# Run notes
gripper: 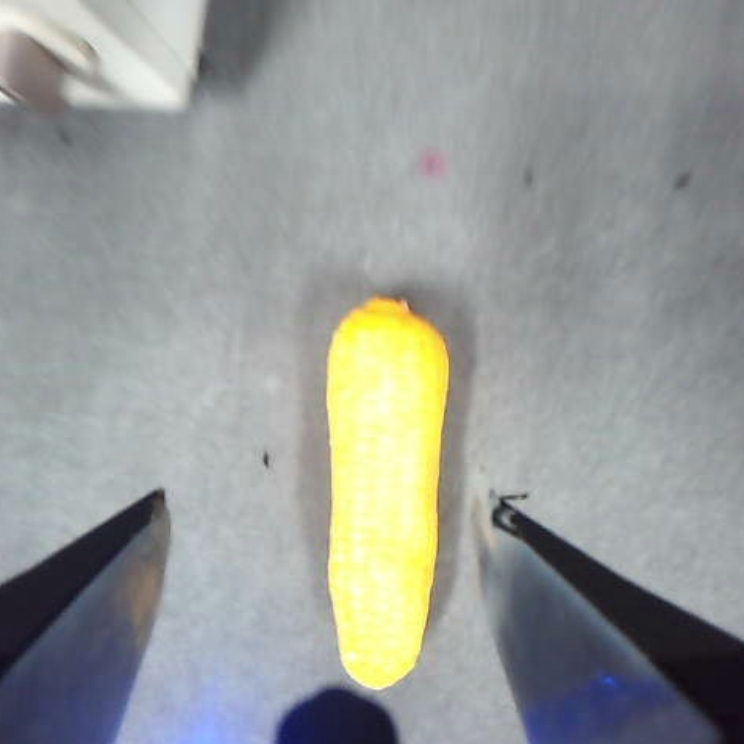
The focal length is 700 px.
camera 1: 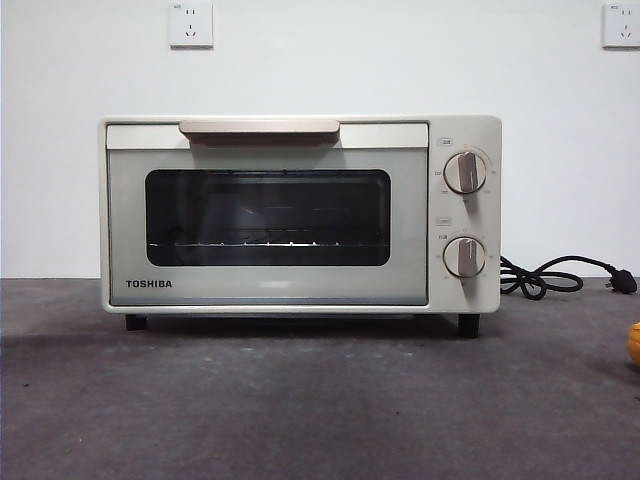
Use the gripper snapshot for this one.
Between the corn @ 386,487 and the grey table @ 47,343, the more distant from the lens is the grey table.
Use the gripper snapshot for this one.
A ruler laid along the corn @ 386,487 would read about 5 inches.
